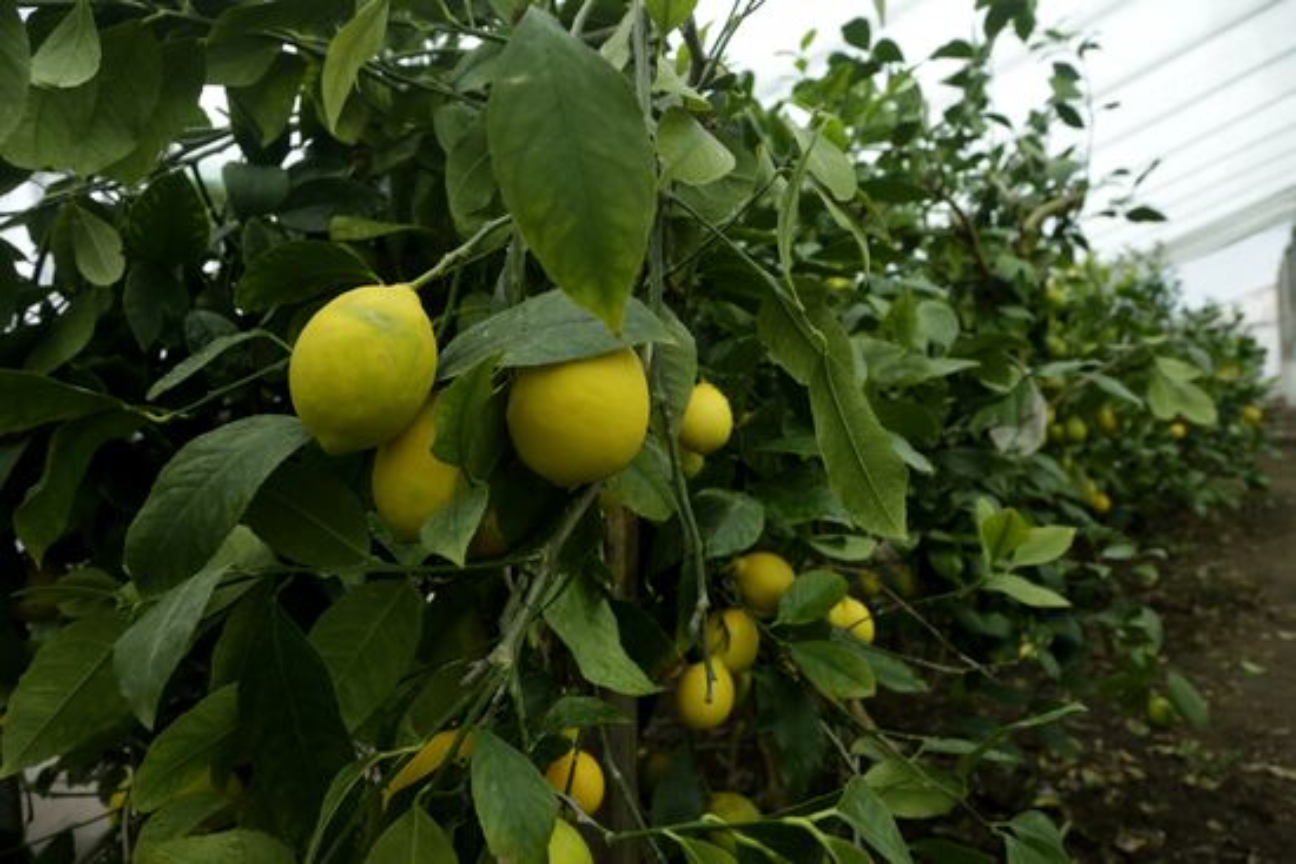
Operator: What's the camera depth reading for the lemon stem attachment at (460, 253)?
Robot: about 58.0 centimeters
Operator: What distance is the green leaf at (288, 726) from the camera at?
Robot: about 59.2 centimeters
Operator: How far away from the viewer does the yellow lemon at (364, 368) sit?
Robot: about 52.3 centimeters
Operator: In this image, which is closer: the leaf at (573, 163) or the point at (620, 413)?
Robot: the leaf at (573, 163)
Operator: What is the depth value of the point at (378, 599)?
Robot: about 65.0 centimeters
